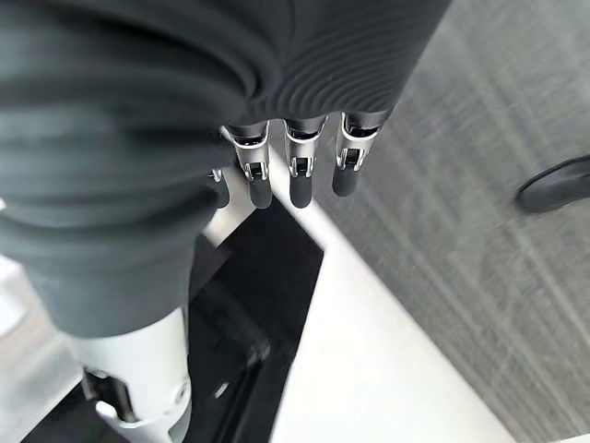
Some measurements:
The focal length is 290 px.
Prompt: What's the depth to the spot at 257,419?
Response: 24.0 cm

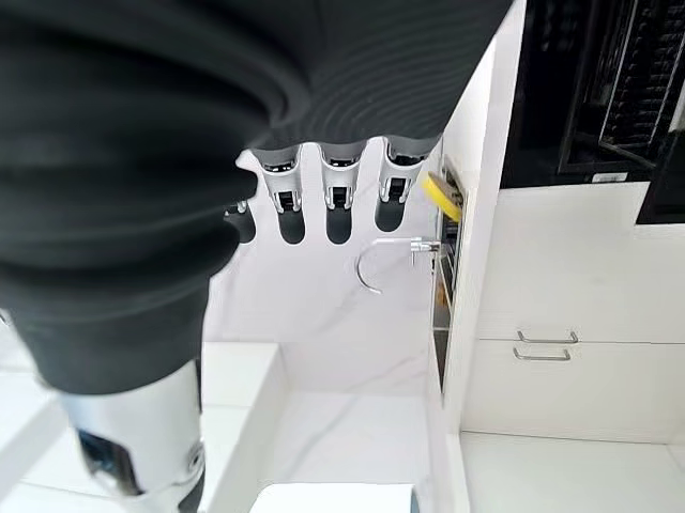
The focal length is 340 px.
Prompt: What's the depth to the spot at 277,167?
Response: 15.3 cm

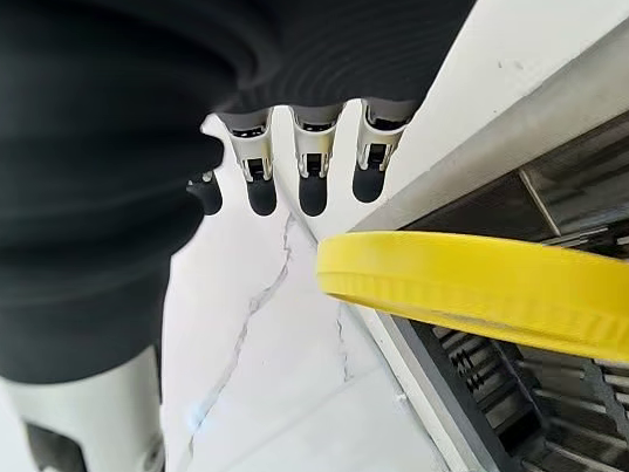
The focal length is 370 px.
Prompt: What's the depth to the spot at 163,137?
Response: 5.5 cm

